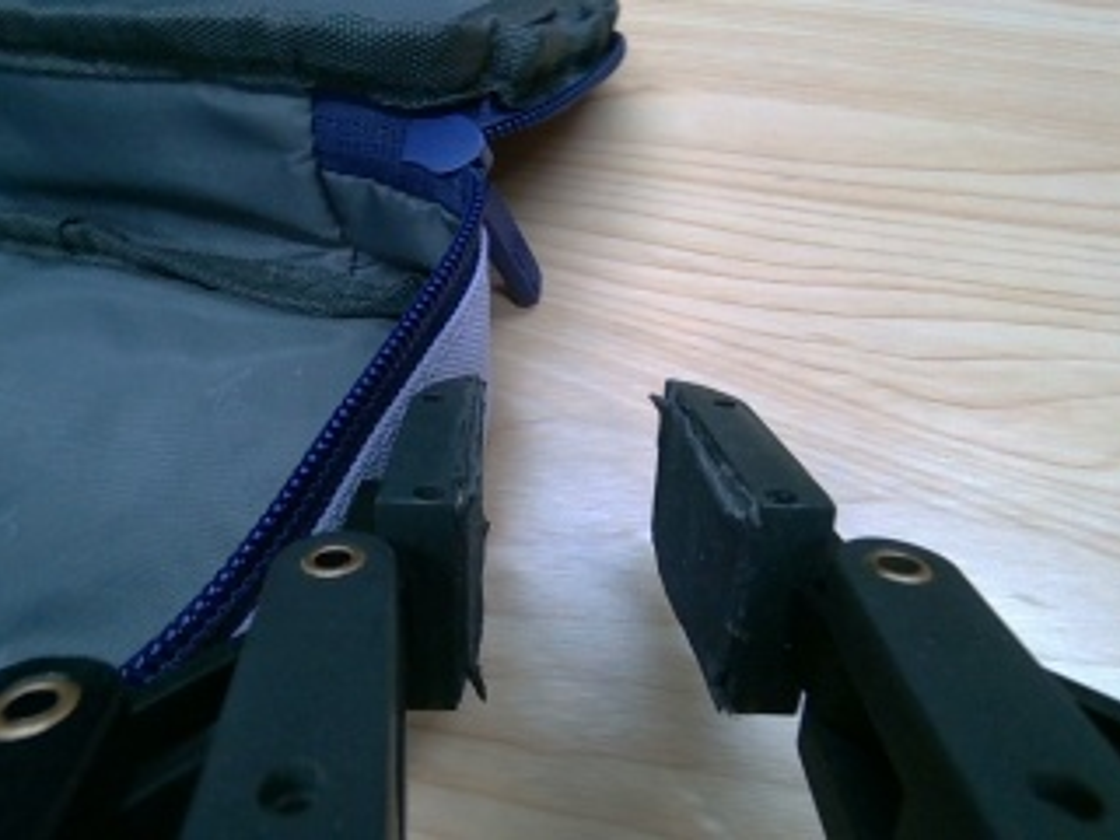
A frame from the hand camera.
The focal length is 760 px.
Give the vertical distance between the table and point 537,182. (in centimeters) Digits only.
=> 0.0
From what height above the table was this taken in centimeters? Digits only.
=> 11.3
